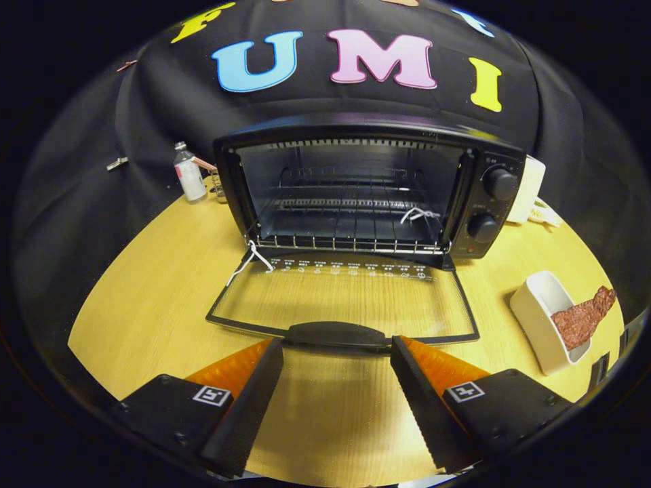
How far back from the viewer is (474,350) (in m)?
0.171

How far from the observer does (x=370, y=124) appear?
0.531ft

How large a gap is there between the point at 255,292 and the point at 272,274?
3.7 cm

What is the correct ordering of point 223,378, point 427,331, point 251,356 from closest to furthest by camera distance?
point 223,378 < point 251,356 < point 427,331

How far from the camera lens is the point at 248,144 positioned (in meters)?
0.187

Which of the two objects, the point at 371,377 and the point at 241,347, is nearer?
the point at 371,377

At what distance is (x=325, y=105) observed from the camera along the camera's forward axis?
58.8 centimetres

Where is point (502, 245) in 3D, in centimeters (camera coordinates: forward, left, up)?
(29.3, -30.4, 0.1)

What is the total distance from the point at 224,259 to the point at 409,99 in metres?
0.756

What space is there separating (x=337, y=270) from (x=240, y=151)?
19.9 centimetres

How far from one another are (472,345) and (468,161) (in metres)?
0.218

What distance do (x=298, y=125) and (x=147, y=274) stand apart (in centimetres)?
39.7

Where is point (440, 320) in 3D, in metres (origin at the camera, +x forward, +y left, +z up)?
(0.205, -0.124, -0.094)

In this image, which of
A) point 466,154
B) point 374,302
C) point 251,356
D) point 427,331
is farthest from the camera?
point 374,302

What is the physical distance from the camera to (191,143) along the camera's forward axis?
629mm

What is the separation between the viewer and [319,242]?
26.2 centimetres

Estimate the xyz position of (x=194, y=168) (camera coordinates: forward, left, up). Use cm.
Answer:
(44.7, 31.9, 21.5)

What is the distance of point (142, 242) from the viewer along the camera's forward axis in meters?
0.423

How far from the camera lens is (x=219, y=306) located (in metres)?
0.256

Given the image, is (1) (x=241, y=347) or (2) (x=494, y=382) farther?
(1) (x=241, y=347)

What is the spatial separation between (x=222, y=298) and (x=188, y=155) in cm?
41.2

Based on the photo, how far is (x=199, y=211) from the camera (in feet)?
1.565

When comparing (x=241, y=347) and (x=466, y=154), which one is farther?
(x=241, y=347)
